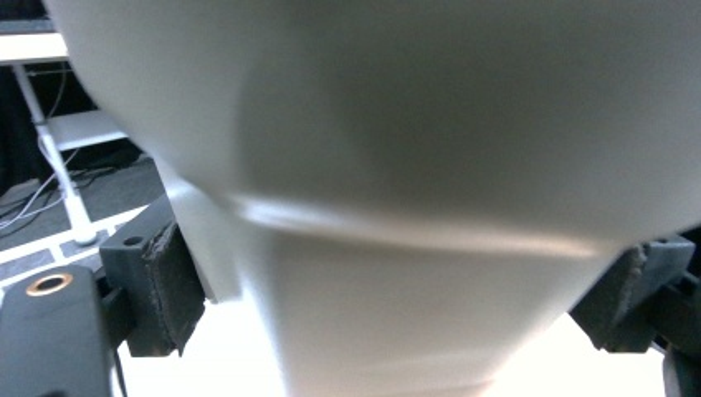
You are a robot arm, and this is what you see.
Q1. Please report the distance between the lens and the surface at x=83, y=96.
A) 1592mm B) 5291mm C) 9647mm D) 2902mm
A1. A

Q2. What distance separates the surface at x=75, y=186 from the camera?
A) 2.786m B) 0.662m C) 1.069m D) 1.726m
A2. D

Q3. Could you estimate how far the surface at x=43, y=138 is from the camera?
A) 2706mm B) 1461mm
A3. B

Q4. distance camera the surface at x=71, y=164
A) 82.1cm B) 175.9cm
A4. B

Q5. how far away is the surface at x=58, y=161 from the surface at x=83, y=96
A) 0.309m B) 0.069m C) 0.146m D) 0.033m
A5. A

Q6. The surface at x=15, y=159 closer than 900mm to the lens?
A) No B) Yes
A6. A

